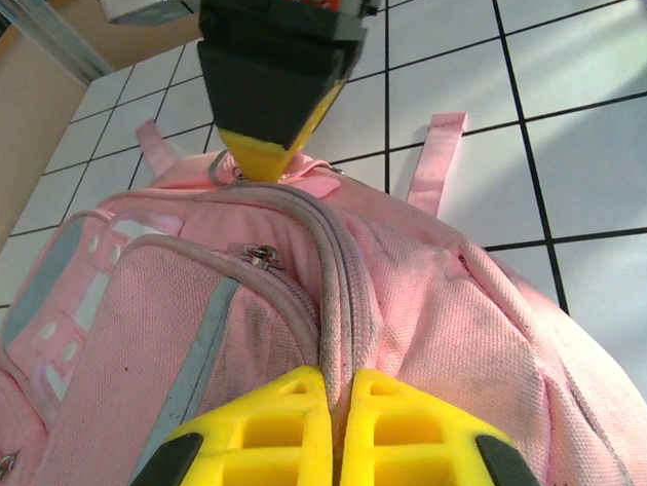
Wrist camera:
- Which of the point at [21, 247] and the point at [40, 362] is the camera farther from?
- The point at [21, 247] lies farther out.
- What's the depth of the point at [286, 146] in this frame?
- Estimated at 0.184 meters.
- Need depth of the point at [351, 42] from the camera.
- Roughly 0.174 meters.
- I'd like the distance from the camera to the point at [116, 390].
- Roughly 0.154 meters from the viewpoint.
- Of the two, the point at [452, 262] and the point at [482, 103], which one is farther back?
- The point at [482, 103] is deeper.
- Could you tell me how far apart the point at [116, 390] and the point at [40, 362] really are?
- About 0.121 meters, straight-line.
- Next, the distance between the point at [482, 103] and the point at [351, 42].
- 0.181 meters
